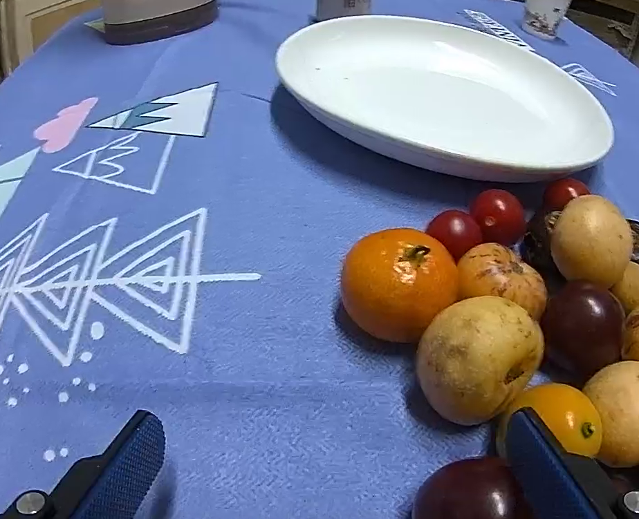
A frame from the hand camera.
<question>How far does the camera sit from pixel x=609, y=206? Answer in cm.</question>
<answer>Roughly 15.9 cm.</answer>
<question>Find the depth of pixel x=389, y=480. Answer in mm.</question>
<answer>Roughly 129 mm.</answer>
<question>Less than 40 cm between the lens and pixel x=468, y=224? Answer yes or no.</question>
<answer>Yes.</answer>
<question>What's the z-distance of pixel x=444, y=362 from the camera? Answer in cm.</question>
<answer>Roughly 12.5 cm.</answer>
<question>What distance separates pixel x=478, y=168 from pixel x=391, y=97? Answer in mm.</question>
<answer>Roughly 123 mm.</answer>
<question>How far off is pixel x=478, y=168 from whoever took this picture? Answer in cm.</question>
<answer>Roughly 20.9 cm.</answer>
